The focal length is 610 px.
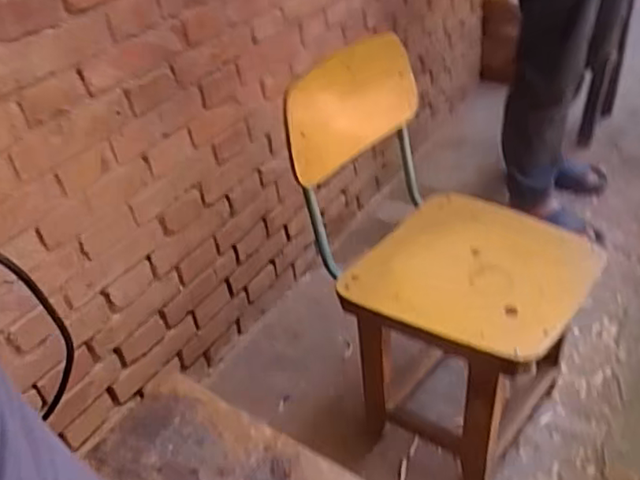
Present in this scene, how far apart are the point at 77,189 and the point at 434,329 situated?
62.9 centimetres

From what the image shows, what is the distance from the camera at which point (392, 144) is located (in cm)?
202.7

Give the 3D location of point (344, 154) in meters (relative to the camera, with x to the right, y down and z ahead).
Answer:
(0.041, -0.148, 1.052)

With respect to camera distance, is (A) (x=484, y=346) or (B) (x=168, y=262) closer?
(A) (x=484, y=346)

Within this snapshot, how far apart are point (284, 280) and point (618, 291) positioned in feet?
2.64

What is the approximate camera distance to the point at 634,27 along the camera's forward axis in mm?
2472

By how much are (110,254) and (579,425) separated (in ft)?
3.17

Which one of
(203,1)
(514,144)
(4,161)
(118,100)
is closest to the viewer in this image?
(4,161)

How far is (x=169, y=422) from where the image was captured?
651mm

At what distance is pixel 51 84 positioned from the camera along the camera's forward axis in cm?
92.7

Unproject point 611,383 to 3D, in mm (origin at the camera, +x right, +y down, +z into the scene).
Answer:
(603, 298, 1291)

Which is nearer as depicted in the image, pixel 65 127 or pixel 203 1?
pixel 65 127

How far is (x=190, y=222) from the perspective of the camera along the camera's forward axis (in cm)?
125.5

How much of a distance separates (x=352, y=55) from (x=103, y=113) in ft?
1.42

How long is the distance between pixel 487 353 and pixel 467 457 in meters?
0.27

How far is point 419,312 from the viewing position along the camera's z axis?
0.96 metres

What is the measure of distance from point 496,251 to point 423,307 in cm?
20.2

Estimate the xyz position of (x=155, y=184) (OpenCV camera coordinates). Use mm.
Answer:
(-317, -108, 1156)

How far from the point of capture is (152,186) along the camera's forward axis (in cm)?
115.1

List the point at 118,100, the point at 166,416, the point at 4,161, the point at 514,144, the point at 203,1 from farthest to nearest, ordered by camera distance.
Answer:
the point at 514,144 > the point at 203,1 > the point at 118,100 > the point at 4,161 > the point at 166,416

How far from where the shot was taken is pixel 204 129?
4.089 ft

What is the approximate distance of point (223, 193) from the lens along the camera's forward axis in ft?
4.37
